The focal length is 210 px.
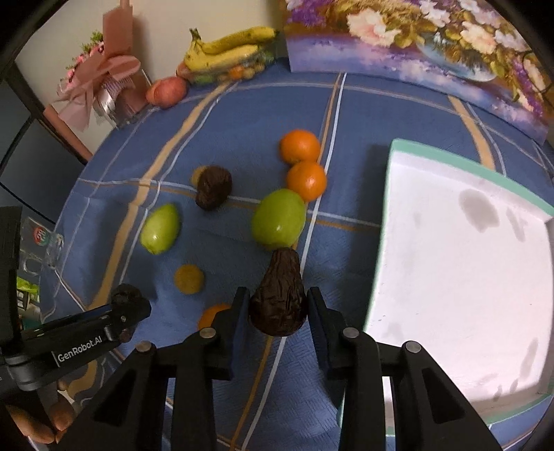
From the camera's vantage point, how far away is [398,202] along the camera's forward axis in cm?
16.3

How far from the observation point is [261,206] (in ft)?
0.510

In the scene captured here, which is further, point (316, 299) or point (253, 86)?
point (253, 86)

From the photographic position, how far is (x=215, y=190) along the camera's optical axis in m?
0.191

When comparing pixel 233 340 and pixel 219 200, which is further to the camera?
pixel 219 200

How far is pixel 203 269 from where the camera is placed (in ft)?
0.595

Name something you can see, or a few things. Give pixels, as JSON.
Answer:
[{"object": "white tray", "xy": [461, 271]}, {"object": "pink bouquet", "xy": [100, 76]}, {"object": "flower painting", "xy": [433, 45]}]

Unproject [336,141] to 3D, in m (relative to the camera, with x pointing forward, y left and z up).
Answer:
(0.206, -0.065, 0.104)

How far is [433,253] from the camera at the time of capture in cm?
13.9

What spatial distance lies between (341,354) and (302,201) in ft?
0.388

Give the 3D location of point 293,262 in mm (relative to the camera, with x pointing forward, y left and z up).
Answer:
(116, -9, -13)

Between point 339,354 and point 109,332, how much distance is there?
0.157m

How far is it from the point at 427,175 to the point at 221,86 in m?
0.396

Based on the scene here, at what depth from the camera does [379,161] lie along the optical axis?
0.185m

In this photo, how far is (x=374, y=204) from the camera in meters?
0.170

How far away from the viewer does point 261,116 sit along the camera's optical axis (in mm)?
252

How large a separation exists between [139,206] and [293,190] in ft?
0.677

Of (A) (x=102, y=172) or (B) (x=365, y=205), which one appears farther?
(A) (x=102, y=172)
